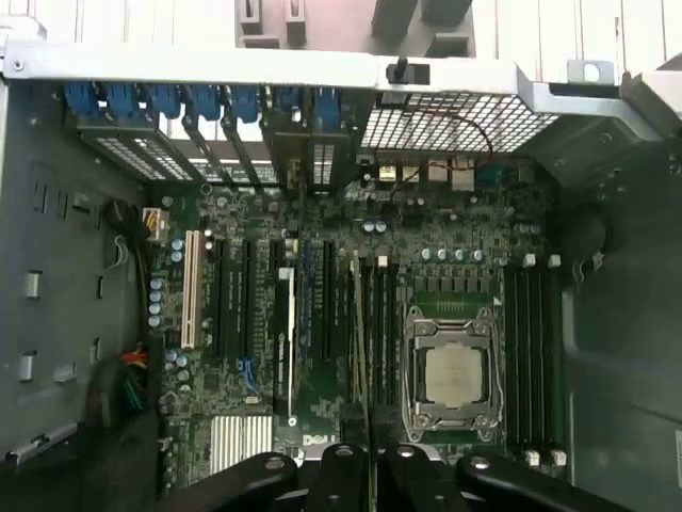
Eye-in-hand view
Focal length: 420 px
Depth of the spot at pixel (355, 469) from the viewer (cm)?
Estimated at 10.1 cm.
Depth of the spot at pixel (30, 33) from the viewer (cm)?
Estimated at 20.8 cm.
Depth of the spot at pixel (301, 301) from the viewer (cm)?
Estimated at 27.9 cm.
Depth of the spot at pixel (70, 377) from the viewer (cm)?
Estimated at 23.0 cm.
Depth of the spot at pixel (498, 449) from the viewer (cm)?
Estimated at 32.2 cm.
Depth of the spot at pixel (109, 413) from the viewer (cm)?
Estimated at 24.4 cm.
